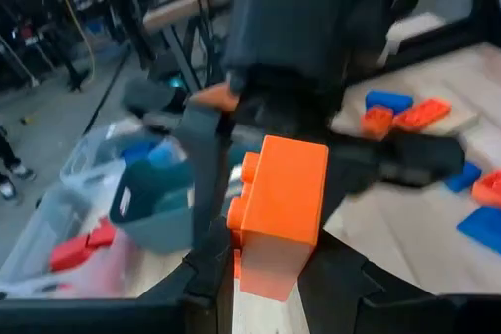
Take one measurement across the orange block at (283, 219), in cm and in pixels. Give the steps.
Real span ≈ 2.5 cm
Edges: (229, 209), (319, 226)
Apparent span = √((319 − 229)² + (226 − 209)²) = 92 px
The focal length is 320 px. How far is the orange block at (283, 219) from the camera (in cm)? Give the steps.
Distance from the camera = focal length × real span / apparent span = 320 × 2.5 / 92 = 8.7 cm
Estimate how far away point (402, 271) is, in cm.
30.9
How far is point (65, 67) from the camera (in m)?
4.52
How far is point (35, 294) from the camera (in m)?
0.38
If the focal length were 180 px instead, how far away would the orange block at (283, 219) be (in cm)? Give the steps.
Distance from the camera = focal length × real span / apparent span = 180 × 2.5 / 92 = 4.9 cm
